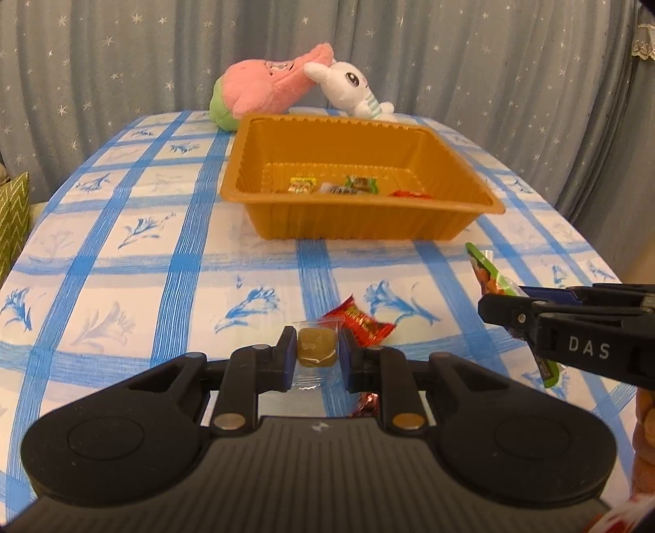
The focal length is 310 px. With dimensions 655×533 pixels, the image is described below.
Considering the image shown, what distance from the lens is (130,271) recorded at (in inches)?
9.37

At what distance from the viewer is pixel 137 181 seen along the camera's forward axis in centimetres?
35.0

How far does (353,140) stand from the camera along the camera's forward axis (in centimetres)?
39.7

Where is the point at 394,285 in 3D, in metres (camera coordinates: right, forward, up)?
(0.066, 0.260, -0.022)

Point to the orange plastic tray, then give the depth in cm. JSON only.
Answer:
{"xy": [355, 223], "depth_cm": 27.8}

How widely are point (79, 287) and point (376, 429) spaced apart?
0.28 metres

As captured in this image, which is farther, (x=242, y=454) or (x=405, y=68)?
(x=405, y=68)

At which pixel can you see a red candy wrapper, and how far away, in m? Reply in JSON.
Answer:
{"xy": [362, 323], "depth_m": 0.204}

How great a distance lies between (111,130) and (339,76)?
637mm

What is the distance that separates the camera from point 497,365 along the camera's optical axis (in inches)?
7.90

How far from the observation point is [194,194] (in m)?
0.34

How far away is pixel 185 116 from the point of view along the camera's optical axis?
589mm

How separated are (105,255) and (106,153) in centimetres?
30.3

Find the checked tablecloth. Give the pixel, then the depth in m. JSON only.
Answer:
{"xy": [123, 287], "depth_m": 0.224}

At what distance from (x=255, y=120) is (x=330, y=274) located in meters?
0.24

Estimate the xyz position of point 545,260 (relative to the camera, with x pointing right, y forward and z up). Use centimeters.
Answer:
(28.7, 31.1, -0.2)

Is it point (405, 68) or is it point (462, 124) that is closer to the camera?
point (405, 68)

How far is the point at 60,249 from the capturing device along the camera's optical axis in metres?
0.24

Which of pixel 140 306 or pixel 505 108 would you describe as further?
pixel 505 108

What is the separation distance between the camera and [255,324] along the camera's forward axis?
0.22m
